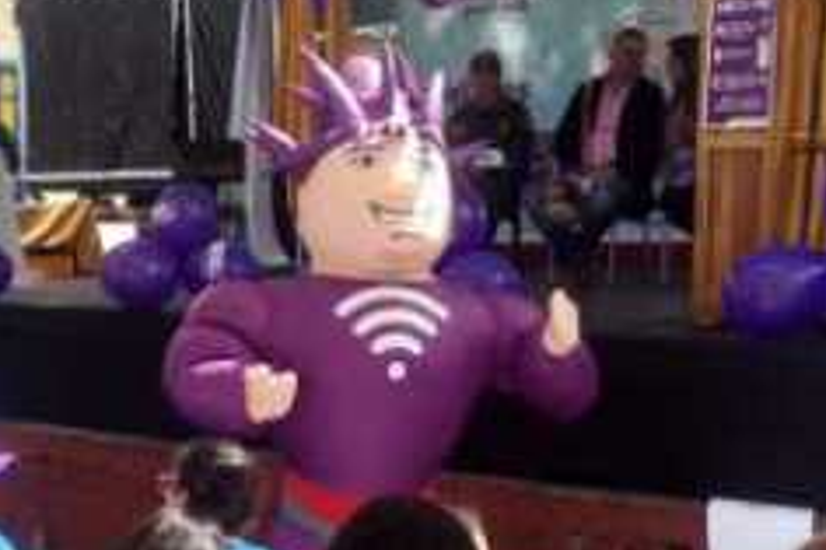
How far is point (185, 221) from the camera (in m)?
6.828
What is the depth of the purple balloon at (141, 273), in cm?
688.3
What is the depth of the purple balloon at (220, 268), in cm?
686.7
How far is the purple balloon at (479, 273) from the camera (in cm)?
544.9
